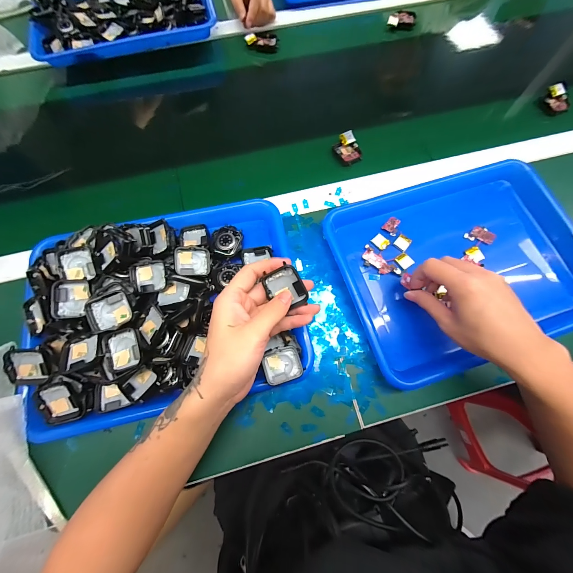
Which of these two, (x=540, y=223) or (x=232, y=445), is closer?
(x=232, y=445)

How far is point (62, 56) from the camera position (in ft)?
1.472

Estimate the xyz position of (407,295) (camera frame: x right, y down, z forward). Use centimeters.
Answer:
(14.7, 1.1, 31.0)

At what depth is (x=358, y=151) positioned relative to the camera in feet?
1.366

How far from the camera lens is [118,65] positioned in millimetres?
535

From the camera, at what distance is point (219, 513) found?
43.7 cm

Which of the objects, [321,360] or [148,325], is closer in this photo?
[148,325]

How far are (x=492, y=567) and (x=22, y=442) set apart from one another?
0.471 meters

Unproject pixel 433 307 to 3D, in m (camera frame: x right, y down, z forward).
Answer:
(0.164, 0.023, 0.285)

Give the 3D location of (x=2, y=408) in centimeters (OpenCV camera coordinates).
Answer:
(-28.7, 12.3, 25.8)

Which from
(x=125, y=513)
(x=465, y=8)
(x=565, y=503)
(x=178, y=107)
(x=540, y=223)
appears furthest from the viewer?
(x=178, y=107)

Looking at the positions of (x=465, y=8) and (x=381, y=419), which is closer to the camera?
(x=381, y=419)

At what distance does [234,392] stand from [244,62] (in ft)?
2.083

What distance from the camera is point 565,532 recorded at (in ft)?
0.800

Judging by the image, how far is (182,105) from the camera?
904 mm

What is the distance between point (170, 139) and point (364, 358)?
3.407ft

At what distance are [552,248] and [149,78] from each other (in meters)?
0.802

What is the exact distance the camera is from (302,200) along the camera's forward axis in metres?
0.393

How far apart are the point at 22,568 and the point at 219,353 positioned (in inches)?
13.06

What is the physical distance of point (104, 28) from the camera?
1.500 ft

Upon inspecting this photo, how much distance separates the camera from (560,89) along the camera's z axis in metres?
0.442

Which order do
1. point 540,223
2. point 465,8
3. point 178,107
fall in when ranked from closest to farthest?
point 540,223, point 465,8, point 178,107

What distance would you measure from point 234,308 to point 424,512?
1.212 ft
